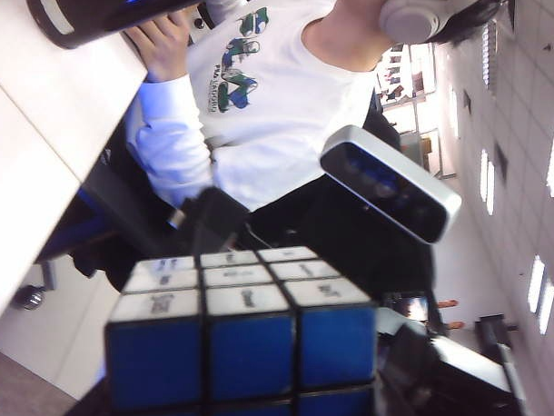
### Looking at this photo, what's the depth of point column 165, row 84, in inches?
24.6 in

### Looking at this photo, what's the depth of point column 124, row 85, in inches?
21.1 in

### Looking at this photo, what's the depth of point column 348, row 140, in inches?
7.9 in

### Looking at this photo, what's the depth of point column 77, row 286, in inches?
55.6 in

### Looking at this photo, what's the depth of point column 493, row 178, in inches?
173.1 in

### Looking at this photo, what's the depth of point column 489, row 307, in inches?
180.8 in

